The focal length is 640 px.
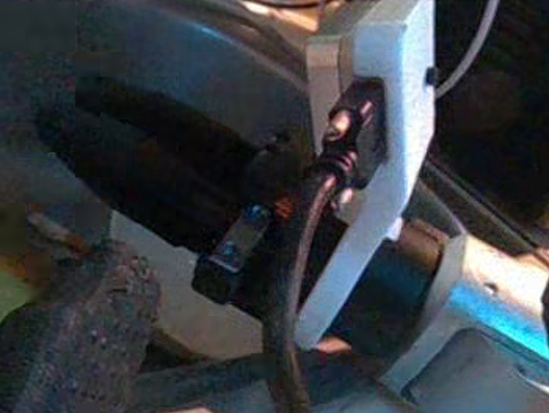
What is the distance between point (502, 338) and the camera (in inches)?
8.29

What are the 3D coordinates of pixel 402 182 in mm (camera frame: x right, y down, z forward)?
(34, -6, 166)

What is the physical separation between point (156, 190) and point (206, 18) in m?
0.368

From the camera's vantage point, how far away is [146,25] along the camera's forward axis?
1.701 feet

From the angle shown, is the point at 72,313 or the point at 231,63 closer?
the point at 72,313

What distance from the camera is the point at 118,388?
0.275 ft

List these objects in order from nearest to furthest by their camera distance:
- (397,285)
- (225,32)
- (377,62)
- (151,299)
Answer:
(151,299)
(377,62)
(397,285)
(225,32)

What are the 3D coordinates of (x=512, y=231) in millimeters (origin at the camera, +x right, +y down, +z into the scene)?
(173, 19, 458)

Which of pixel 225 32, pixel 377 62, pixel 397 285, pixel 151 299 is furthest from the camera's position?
pixel 225 32

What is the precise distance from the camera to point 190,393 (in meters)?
0.176

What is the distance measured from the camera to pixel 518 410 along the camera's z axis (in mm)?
212

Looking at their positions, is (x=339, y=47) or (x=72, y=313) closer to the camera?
(x=72, y=313)

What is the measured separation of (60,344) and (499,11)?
0.503 metres

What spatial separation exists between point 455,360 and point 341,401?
1.74 inches

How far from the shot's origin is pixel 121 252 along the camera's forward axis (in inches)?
3.76

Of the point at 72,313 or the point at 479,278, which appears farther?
the point at 479,278

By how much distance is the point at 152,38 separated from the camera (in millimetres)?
526

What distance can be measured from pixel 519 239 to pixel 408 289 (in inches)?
11.10

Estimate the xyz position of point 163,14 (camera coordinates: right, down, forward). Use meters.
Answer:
(-0.089, -0.155, 0.521)

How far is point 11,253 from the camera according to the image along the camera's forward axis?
46.4 cm

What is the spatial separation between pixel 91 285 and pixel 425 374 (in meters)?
0.172

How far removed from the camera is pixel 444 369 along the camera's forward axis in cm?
22.3
